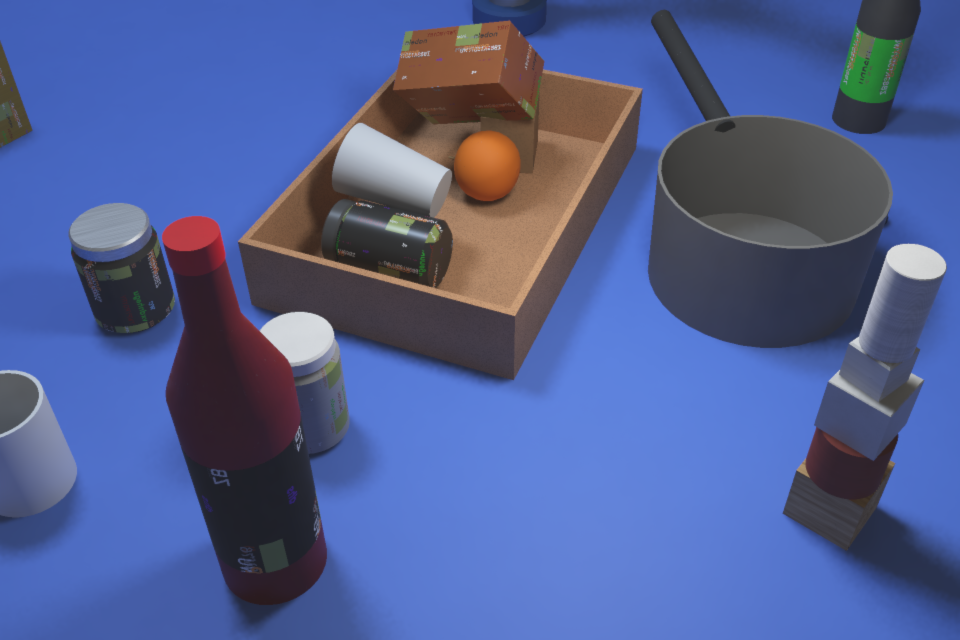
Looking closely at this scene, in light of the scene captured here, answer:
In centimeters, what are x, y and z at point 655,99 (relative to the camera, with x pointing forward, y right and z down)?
(120.2, 20.7, -26.0)

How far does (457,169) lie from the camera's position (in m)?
1.02

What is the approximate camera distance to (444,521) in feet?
2.51

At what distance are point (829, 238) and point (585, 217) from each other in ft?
0.79

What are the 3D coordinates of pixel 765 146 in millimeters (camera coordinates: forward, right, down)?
(979, 274, -167)

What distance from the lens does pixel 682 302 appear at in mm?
909

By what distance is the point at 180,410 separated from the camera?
1.941ft

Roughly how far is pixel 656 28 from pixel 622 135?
119 millimetres

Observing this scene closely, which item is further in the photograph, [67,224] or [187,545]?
[67,224]

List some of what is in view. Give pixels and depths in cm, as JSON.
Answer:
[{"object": "jar", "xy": [313, 375], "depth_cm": 75.6}]

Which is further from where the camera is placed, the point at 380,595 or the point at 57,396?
the point at 57,396

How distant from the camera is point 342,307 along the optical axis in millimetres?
896

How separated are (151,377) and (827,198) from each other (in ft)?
2.12

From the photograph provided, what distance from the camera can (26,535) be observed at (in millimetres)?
760

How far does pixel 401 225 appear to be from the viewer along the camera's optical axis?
915mm

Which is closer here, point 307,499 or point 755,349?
point 307,499

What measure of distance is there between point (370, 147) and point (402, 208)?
0.205ft

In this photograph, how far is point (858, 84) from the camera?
1.11m
